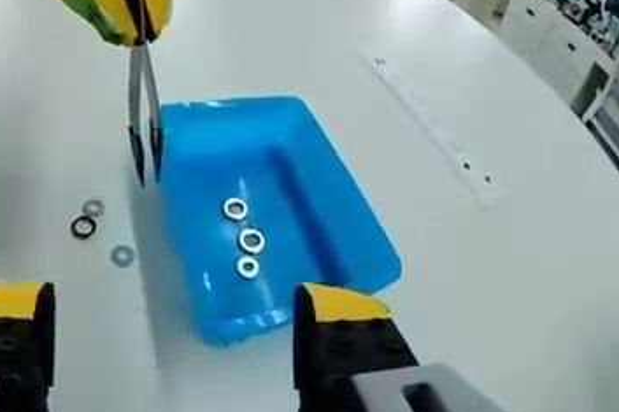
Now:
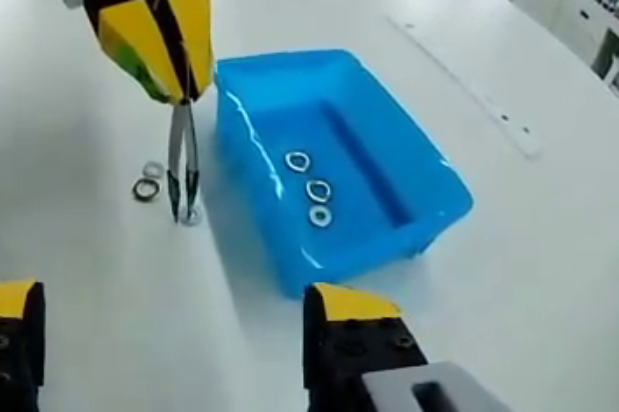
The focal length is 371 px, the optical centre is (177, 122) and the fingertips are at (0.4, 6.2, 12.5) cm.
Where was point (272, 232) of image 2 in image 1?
[198, 280]
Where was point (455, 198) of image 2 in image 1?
[385, 263]
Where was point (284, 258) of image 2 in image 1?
[203, 311]
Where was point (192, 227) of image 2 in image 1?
[124, 268]
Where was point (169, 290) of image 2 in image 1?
[96, 328]
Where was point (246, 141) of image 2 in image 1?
[187, 185]
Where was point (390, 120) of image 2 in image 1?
[332, 176]
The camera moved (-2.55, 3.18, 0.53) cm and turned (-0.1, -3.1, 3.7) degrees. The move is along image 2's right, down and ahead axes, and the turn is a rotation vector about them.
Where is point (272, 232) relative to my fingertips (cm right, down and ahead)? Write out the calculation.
In image 1: (198, 280)
Lens distortion: too large to triangulate
Depth ≈ 19.6 cm
Right of the camera ≈ 5.3 cm
Down from the camera ≈ 6.2 cm
From the fingertips = (right, down, depth) − fingertips = (5.3, 6.2, 19.6) − (0.4, 6.2, 12.5) = (4.9, 0.0, 7.1) cm
Between the fingers? no
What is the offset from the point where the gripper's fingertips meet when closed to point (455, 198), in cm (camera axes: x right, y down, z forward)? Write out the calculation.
In image 1: (385, 263)
Lens distortion: too large to triangulate
Depth ≈ 17.4 cm
Right of the camera ≈ 16.7 cm
Down from the camera ≈ 4.6 cm
From the fingertips = (right, down, depth) − fingertips = (16.7, 4.6, 17.4) − (0.4, 6.2, 12.5) = (16.3, -1.6, 4.9) cm
Between the fingers? no
